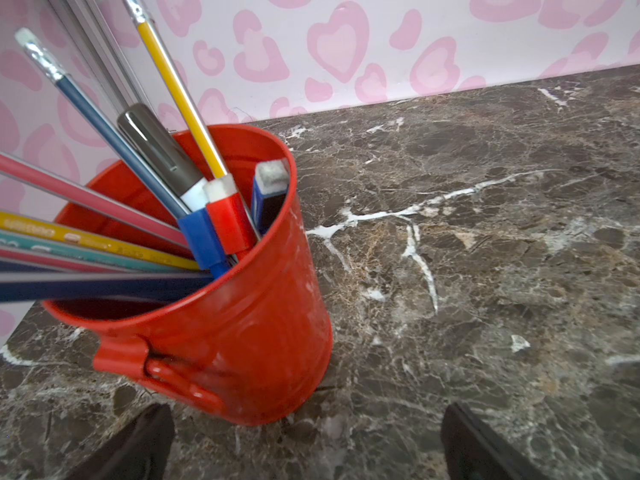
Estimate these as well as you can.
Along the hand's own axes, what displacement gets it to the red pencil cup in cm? Move the gripper 2.4 cm left, 1.7 cm up and 1.1 cm forward.
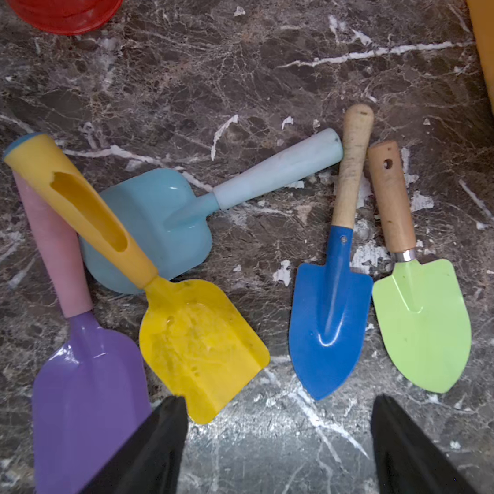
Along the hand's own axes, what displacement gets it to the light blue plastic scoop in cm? Move the gripper 9.1 cm left, 1.4 cm up and 14.5 cm forward.
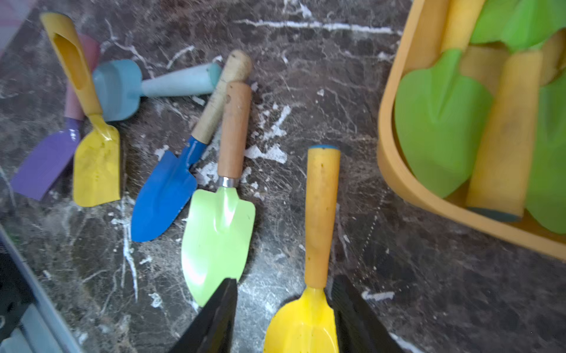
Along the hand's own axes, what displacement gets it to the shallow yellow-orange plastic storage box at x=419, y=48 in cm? Move the gripper 11.8 cm right, 10.5 cm up and 13.7 cm forward.
